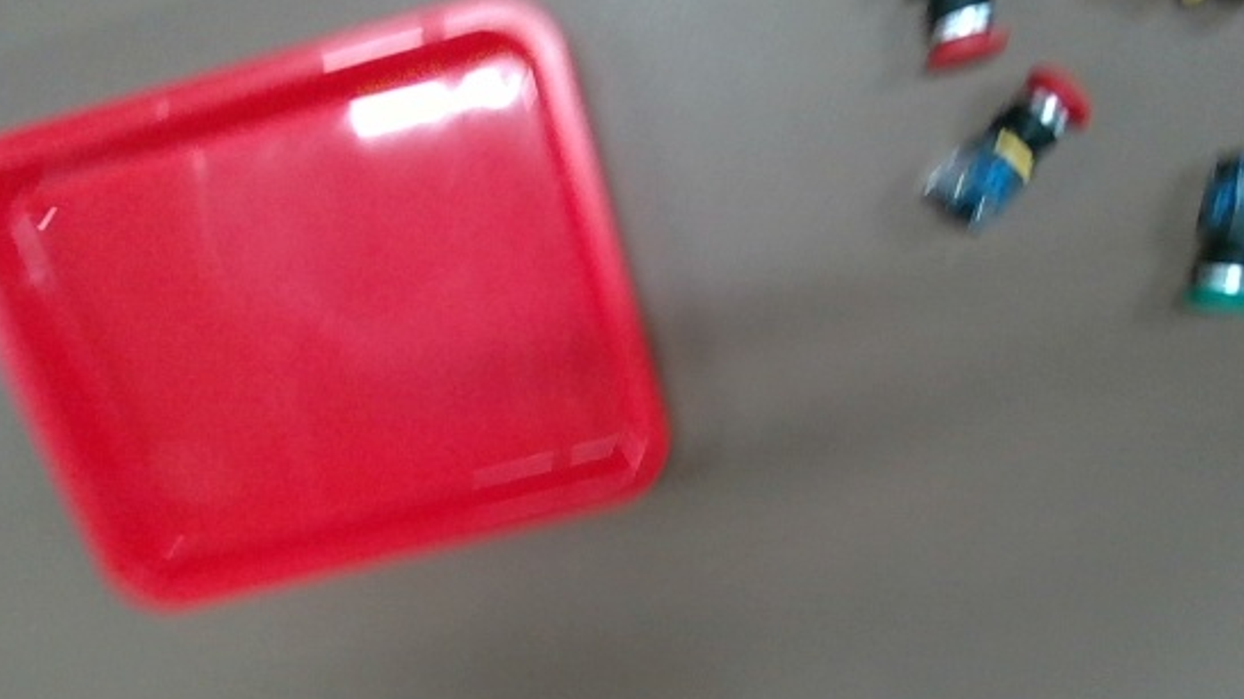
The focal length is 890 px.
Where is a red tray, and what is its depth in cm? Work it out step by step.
Pixel: (299, 301)
Edges: (15, 392), (613, 229)
Apparent size = sqrt((613 - 15)^2 + (392 - 229)^2) = 620 px
Actual size ≈ 33.7 cm
Distance from the camera = focal length * actual size / apparent size = 890 * 33.7 / 620 = 48.4 cm
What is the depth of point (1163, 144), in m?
0.463
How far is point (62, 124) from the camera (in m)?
0.442
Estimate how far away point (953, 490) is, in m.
0.531
